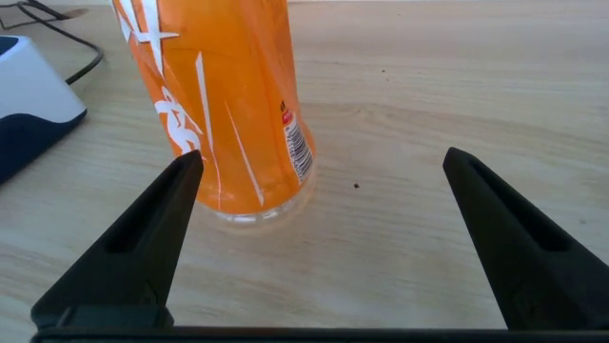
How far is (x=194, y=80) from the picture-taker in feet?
0.348

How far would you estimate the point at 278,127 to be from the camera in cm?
12.9

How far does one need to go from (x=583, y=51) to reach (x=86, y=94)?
1.455ft

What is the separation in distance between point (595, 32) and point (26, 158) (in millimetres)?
474

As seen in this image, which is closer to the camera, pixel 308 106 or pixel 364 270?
pixel 364 270

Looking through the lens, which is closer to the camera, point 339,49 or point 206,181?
point 206,181

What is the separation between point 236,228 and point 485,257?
12.0 cm

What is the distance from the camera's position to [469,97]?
0.741 feet

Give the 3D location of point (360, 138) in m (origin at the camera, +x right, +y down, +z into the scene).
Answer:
(0.039, -0.023, 0.209)

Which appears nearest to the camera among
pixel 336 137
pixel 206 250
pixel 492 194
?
pixel 492 194

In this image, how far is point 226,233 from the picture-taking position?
168mm

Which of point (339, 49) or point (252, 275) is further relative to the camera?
point (339, 49)

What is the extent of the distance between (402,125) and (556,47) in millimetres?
171

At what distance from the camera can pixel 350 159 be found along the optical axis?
197 mm

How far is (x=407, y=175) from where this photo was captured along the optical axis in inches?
7.18

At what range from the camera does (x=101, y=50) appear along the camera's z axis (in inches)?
14.42

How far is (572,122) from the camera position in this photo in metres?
0.197

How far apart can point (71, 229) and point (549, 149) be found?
0.290 m

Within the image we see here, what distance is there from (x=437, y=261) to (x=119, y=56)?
0.387m

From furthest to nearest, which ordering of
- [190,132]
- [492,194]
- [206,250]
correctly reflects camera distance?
[206,250], [190,132], [492,194]

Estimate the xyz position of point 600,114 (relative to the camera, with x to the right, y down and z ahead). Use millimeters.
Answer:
(194, -37, 199)

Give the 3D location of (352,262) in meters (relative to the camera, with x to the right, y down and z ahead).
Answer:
(0.024, 0.043, 0.149)

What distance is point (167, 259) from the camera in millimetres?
89
